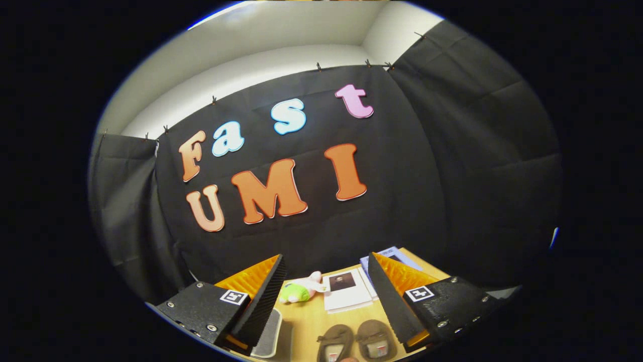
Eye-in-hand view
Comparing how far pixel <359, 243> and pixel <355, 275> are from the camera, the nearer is pixel <355, 275>.
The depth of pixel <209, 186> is 81.3 cm.
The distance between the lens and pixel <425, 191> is 82.4 cm.
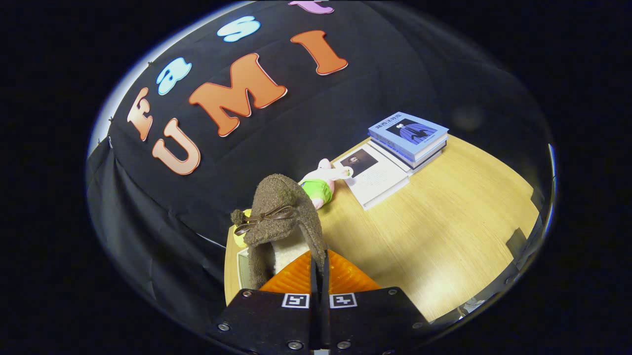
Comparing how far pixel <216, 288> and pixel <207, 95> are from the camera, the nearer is pixel <207, 95>.
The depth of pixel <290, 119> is 64.8 cm.
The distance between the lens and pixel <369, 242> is 37.4 cm.
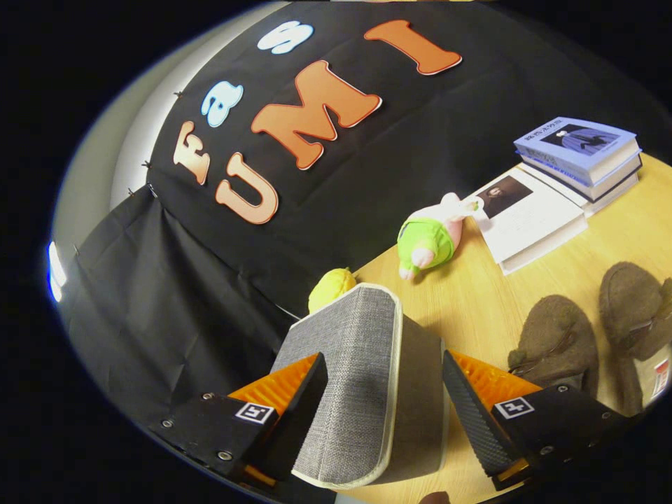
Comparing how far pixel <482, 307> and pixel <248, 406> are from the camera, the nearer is pixel <248, 406>.
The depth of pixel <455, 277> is 37.8 cm.
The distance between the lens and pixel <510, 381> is 7.0 cm.
